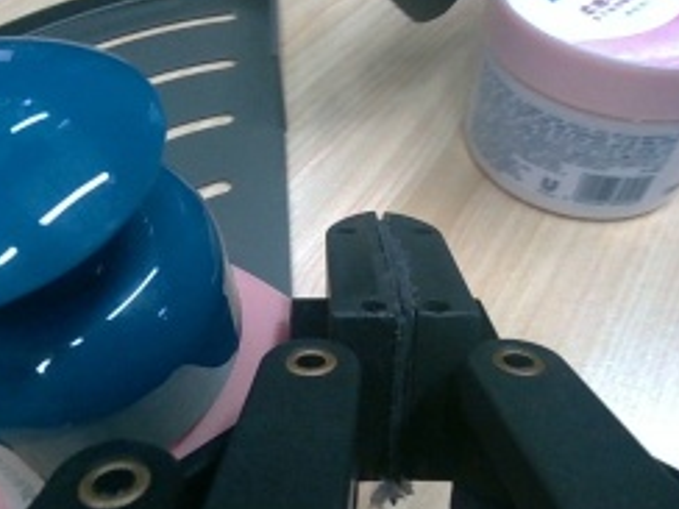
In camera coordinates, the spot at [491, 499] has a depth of 7.2 centimeters.
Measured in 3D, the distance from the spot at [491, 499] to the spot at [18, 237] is 6.4 centimeters.
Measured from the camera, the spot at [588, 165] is 21.0 centimeters away.
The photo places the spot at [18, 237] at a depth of 7.0 centimeters.
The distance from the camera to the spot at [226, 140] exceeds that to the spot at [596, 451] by 19.9 centimeters.
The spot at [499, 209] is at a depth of 23.7 centimeters.
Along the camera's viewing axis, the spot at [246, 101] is 27.3 centimeters out.
